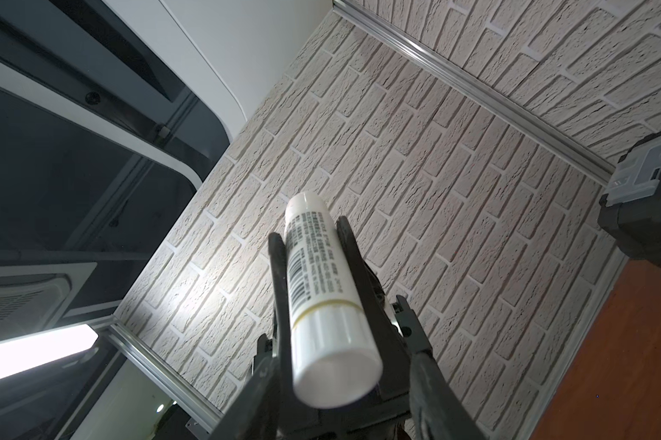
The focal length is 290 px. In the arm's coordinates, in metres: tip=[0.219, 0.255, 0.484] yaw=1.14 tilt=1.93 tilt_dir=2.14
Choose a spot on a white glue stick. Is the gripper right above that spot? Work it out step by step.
White glue stick: at (334, 349)
Spot straight below the gripper: (348, 372)
Gap right in the image: about 0.007 m (measured in the arm's xy plane; from this camera angle, the point appears left of the landing spot)
Gap up in the image: about -0.020 m (measured in the arm's xy plane; from this camera angle, the point appears above the landing spot)
Image right, in the arm's axes = (cos(yaw), sin(yaw)) = (cos(1.14), sin(1.14)) = (0.418, 0.909)
Image up, in the arm's axes = (-sin(yaw), cos(yaw)) = (-0.909, 0.418)
Move = gap right * image right + gap up * image up = 0.007 * (0.418, 0.909) + (-0.020) * (-0.909, 0.418) = (0.021, -0.002) m
New position = tip + move = (0.219, 0.255) + (0.021, -0.002) = (0.240, 0.253) m
Distance to move = sqrt(0.021^2 + (-0.002)^2) = 0.021 m
Lined up (within 0.02 m)? 0.021 >= 0.02, so no
